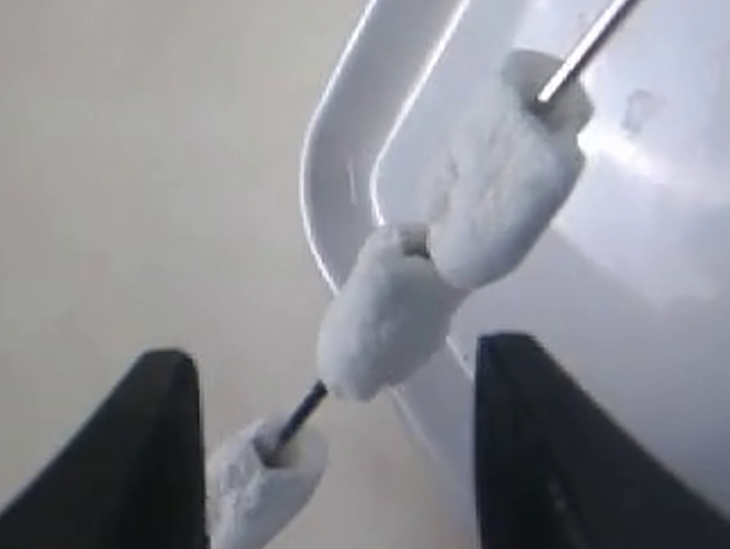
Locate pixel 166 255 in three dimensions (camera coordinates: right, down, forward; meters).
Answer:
(-0.065, -0.006, 0.368)

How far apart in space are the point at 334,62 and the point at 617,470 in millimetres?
202

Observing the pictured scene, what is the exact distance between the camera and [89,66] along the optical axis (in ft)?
1.31

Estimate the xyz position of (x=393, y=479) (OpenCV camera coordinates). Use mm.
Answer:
(7, 50, 285)

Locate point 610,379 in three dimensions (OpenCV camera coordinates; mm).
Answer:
(47, 20, 222)

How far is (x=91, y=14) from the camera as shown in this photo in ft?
1.28

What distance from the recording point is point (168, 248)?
0.37 meters

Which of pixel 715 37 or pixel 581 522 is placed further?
pixel 715 37

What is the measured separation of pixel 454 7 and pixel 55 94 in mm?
236

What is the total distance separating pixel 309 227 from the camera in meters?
0.28

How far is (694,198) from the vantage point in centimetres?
19.9

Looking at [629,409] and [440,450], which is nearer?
[629,409]

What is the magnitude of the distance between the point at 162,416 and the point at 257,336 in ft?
0.75

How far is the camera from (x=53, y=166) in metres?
0.44

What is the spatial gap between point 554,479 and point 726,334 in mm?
119

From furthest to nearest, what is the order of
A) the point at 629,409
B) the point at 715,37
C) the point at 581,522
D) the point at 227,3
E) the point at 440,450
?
the point at 227,3 > the point at 440,450 > the point at 629,409 > the point at 715,37 > the point at 581,522

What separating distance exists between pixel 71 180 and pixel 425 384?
21.5 centimetres

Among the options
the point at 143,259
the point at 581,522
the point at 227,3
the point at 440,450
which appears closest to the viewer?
the point at 581,522

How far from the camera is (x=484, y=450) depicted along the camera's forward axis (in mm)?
114

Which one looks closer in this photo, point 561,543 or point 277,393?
point 561,543

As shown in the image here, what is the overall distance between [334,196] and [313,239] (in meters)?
0.01

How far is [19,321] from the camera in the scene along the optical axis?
0.49 metres

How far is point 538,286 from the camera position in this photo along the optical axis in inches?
9.17
